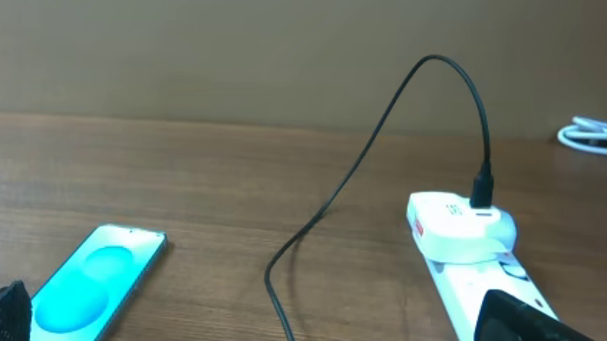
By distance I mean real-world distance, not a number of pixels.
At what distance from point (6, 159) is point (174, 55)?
0.799 feet

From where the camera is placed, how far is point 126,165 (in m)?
0.524

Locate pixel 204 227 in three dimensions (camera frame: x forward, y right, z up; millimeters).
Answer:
(431, -93, -52)

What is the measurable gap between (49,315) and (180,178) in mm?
217

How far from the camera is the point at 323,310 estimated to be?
35.1cm

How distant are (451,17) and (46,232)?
50.3cm

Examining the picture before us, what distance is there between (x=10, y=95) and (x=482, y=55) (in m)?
0.649

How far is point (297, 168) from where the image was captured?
21.25 inches

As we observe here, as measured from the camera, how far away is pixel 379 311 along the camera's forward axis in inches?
13.96

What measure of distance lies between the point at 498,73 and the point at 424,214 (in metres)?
0.309

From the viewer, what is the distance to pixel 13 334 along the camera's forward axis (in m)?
0.085

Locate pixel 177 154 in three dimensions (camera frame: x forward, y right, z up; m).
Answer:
(0.556, -0.155, 0.020)

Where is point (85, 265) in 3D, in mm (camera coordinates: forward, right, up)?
(362, -175, -77)

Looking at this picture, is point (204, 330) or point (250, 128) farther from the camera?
point (250, 128)

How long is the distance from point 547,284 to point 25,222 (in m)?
0.456

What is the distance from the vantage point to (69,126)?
1.995ft

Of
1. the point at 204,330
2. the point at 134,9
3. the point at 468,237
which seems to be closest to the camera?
the point at 204,330

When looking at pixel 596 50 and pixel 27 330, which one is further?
pixel 596 50

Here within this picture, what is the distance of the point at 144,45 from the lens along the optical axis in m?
0.591

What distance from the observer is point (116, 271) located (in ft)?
1.176

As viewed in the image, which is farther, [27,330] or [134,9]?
[134,9]

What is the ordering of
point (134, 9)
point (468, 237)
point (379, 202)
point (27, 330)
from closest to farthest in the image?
point (27, 330), point (468, 237), point (379, 202), point (134, 9)

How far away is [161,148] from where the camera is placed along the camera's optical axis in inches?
22.27
